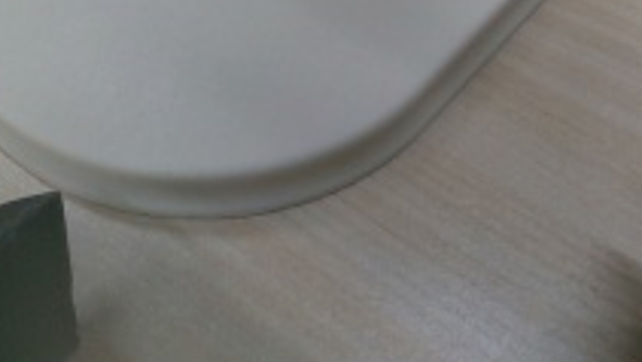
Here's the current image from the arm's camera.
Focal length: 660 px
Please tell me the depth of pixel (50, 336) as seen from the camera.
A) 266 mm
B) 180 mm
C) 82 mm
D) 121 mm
C

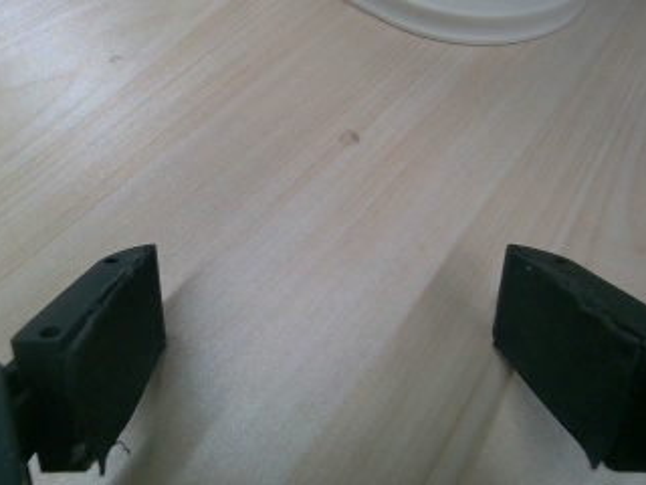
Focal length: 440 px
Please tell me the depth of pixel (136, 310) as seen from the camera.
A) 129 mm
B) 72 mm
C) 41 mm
B

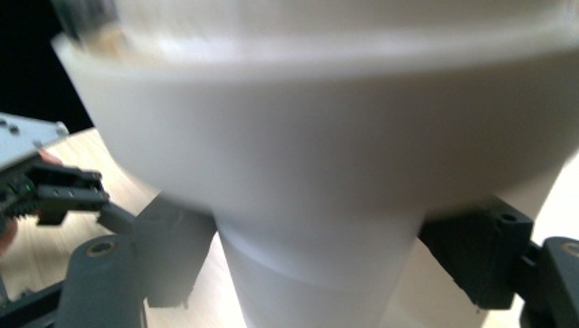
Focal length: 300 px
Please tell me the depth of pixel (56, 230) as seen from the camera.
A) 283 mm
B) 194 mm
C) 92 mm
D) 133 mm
A

